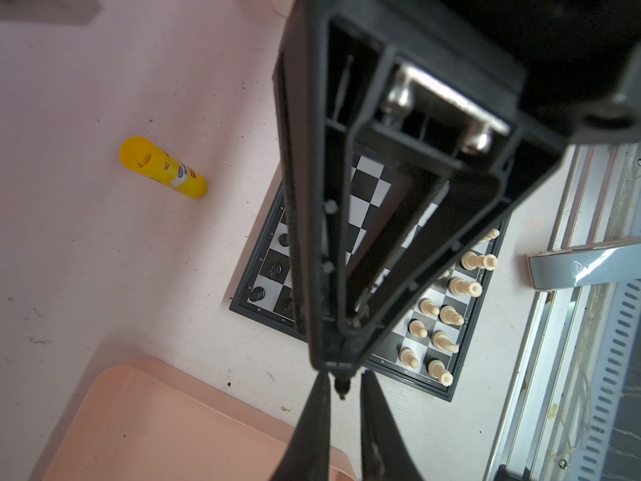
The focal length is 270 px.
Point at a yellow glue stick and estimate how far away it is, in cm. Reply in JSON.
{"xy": [141, 156], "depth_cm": 20.6}
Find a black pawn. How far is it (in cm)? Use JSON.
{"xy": [259, 293], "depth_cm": 27.2}
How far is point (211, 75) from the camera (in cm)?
30.9
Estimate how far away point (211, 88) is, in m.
0.308
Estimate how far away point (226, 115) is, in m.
0.307
